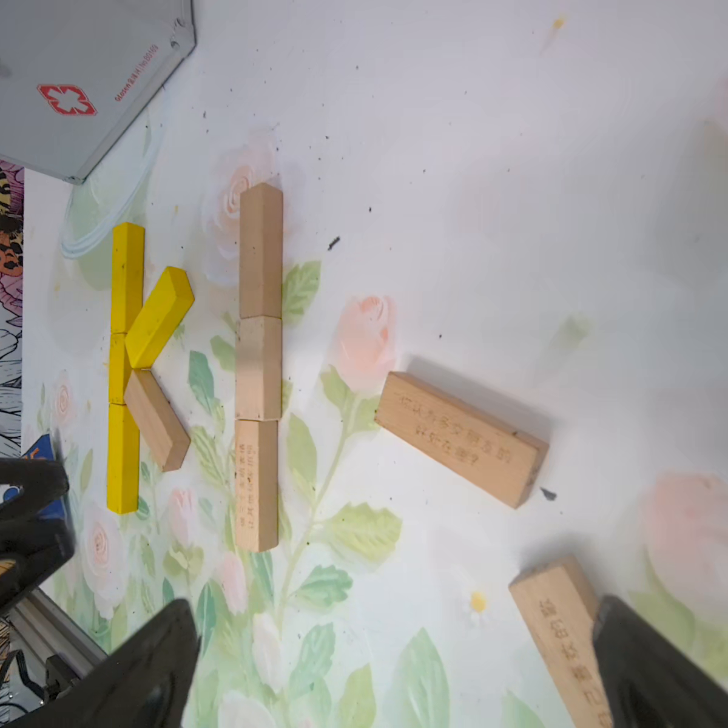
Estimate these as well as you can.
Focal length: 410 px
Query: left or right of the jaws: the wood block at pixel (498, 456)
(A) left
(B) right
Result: B
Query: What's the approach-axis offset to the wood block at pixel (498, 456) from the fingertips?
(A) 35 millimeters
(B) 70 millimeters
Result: B
